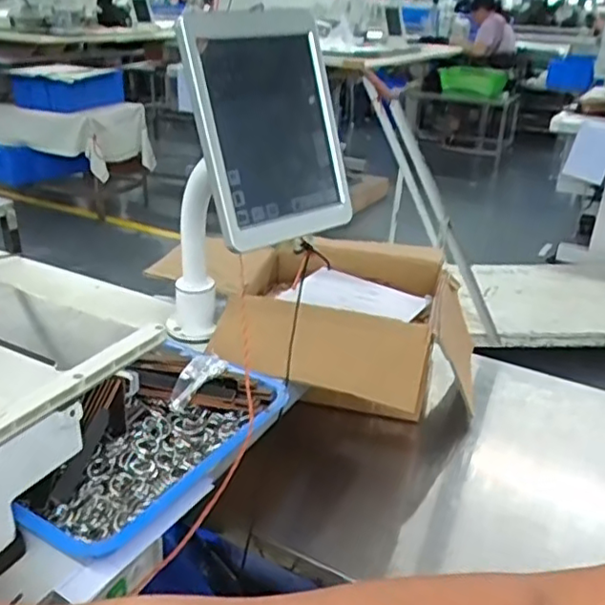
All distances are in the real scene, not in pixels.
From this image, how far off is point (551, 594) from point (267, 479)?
597mm

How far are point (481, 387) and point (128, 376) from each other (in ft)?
1.81

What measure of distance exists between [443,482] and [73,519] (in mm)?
423

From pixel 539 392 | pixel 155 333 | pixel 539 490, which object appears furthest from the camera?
pixel 539 392

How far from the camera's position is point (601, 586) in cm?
28.3

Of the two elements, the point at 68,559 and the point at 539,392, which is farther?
the point at 539,392

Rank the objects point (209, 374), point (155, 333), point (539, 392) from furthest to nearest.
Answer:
point (539, 392) > point (209, 374) > point (155, 333)

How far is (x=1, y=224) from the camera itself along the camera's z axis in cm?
173.9

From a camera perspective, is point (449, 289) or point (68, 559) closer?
point (68, 559)

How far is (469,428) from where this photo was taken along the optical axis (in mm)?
858

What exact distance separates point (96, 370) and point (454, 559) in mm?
425

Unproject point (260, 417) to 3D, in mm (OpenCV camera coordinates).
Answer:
(-41, 114, 626)

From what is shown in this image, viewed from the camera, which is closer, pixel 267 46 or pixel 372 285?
pixel 267 46

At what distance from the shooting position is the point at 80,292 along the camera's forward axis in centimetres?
93.4

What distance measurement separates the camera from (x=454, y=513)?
71.5 centimetres

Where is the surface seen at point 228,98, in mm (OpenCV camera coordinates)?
(-67, -185, 574)

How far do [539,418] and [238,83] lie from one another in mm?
608

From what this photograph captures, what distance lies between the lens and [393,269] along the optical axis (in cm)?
98.3

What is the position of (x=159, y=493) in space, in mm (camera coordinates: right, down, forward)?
(-124, 166, 549)

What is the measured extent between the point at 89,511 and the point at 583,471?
59.6 cm

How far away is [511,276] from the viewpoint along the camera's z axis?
2.38 meters

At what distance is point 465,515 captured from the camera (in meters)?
0.71

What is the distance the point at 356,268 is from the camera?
3.349 ft
